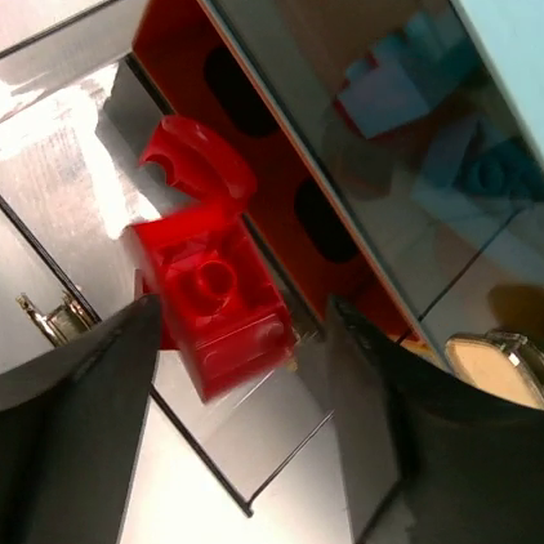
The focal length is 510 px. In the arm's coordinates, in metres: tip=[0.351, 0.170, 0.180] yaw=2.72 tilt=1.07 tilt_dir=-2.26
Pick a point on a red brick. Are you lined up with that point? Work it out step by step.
Red brick: at (212, 293)
Going straight down, the gripper lands at: (231, 307)
Offset right in the picture ≈ -0.005 m
Offset up in the picture ≈ 0.004 m
Picture right, in the arm's axes = (cos(yaw), sin(yaw)) = (cos(2.72), sin(2.72)) = (-0.912, 0.409)
Picture up, in the arm's axes = (-sin(yaw), cos(yaw)) = (-0.409, -0.912)
Move = offset right × picture right + offset up × picture up = -0.005 × (-0.912, 0.409) + 0.004 × (-0.409, -0.912) = (0.003, -0.006) m
Target = tip + move = (0.351, 0.170) + (0.003, -0.006) = (0.354, 0.164) m
Length of the move = √(0.003² + (-0.006)²) = 0.007 m
Lined up (within 0.02 m)? 0.007 < 0.02, so yes
